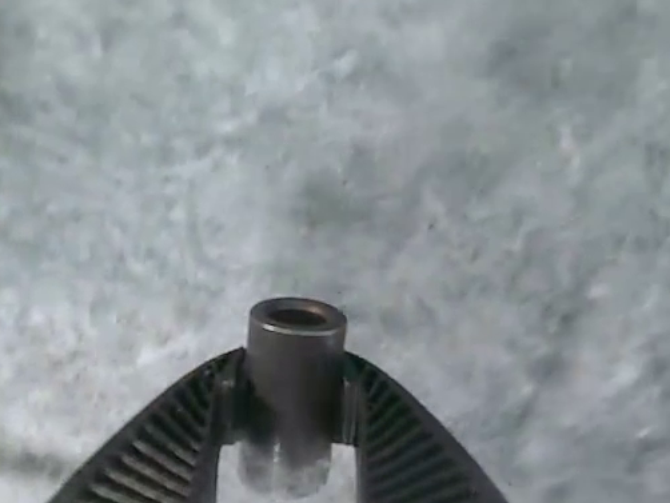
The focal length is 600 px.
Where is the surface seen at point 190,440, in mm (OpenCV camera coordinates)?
(-24, 31, 98)

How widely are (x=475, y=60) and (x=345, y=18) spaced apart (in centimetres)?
2.8

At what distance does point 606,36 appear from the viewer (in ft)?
0.412

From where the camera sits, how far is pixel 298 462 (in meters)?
0.113

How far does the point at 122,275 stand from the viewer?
0.458 ft

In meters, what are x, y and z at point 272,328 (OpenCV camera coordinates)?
(-0.011, 0.014, 0.107)

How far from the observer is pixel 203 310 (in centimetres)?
14.1

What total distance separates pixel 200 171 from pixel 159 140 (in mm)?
11

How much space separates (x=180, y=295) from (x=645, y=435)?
114 mm

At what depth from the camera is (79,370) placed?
14.5cm

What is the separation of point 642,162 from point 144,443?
11.3 cm

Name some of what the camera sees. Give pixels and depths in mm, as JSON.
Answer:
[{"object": "upright dark metal sleeve", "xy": [290, 404], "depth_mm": 110}]

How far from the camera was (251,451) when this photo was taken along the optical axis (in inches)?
4.54

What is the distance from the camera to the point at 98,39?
0.128 m

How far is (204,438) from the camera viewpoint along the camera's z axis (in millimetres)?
99
